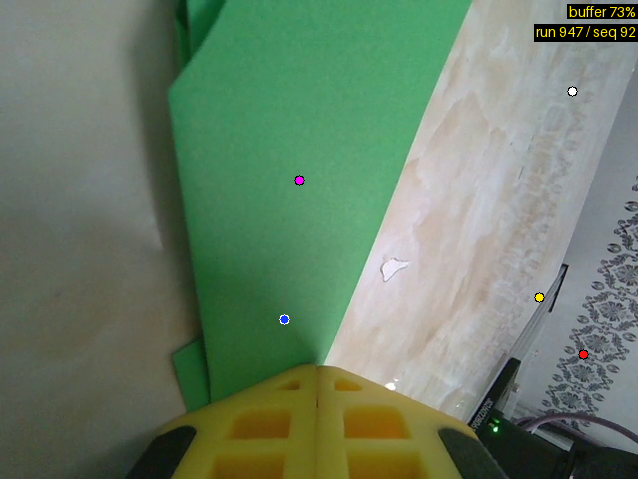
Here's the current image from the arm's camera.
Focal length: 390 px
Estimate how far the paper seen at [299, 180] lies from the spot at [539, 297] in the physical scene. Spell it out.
Four hundred fifty-two millimetres
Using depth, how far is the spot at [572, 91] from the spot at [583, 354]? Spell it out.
Five hundred fifteen millimetres
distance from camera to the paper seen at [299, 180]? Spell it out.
Sixty-two millimetres
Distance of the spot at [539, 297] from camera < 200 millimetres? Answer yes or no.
No
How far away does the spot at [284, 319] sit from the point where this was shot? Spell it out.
Seventy-four millimetres
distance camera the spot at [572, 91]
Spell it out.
Two hundred eleven millimetres
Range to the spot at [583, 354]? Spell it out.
Five hundred seventy-eight millimetres
